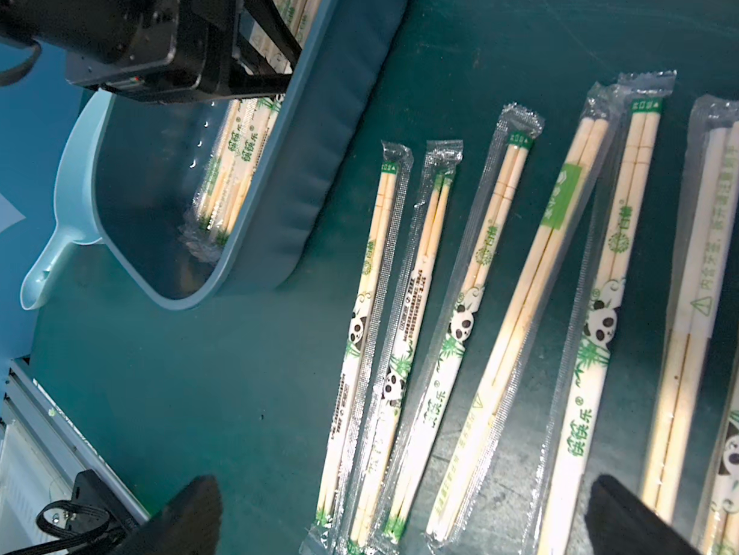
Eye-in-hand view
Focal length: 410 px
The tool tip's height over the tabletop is 11 cm.
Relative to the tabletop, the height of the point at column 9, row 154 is 4 cm.
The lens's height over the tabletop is 20 cm.
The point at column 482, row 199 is 0 cm above the tabletop.
